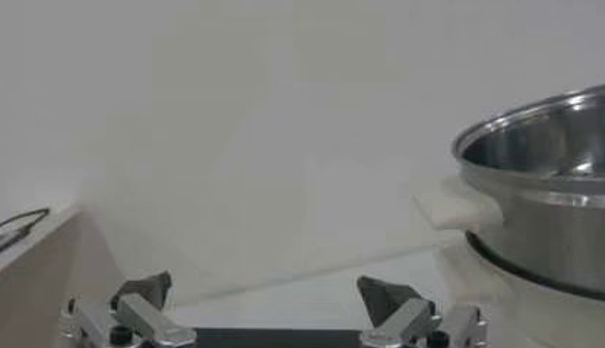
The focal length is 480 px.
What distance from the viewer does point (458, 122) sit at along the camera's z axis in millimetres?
688

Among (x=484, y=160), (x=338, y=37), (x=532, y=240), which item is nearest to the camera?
(x=532, y=240)

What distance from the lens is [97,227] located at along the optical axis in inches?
28.24

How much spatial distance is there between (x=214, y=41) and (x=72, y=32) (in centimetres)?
20.5

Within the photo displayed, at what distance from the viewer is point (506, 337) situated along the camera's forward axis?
392 mm

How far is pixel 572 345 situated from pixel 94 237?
634 millimetres

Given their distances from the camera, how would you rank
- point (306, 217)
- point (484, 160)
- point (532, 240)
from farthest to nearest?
1. point (306, 217)
2. point (484, 160)
3. point (532, 240)

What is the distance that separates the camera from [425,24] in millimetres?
654

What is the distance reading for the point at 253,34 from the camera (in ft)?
2.143

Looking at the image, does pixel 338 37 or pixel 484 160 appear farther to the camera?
pixel 338 37

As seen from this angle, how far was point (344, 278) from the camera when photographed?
2.321 feet

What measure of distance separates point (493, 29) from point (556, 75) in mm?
105

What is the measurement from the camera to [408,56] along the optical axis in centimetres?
66.4

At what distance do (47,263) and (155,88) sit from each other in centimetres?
33.7

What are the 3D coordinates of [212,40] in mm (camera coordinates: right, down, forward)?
(-125, -185, 654)

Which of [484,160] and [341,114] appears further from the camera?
[341,114]

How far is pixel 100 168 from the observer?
0.694 m

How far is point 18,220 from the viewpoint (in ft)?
2.103

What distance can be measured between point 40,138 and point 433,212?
0.589 m

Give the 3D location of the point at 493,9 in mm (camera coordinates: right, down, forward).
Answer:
(246, -214, 651)

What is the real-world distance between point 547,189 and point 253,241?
0.494m

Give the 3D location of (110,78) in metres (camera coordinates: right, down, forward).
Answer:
(-0.277, -0.138, 0.663)

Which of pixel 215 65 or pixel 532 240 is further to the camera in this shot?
pixel 215 65
